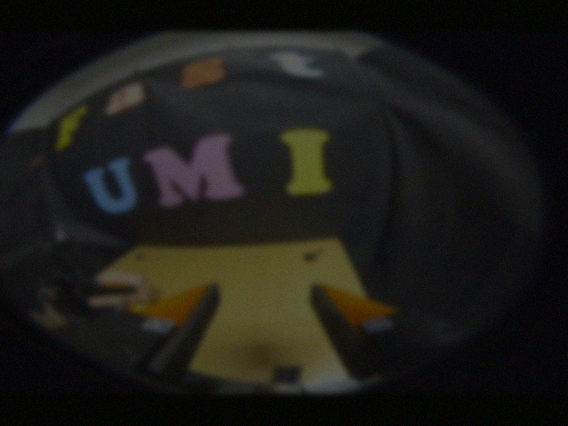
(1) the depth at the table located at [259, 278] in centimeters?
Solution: 60 cm
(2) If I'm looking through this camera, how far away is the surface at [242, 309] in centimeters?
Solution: 46 cm
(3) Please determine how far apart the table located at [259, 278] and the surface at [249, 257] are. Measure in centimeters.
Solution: 16 cm
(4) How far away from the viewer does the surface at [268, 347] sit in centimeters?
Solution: 32 cm
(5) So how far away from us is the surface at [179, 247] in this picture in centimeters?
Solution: 84 cm
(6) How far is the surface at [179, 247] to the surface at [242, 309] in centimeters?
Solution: 60 cm
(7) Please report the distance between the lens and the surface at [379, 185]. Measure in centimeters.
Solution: 70 cm
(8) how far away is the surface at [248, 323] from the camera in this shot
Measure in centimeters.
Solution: 40 cm
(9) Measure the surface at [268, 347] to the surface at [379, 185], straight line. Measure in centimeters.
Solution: 79 cm
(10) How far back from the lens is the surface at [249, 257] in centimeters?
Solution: 74 cm
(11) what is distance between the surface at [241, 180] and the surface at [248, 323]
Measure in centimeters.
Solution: 55 cm
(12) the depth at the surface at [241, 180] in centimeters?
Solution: 65 cm
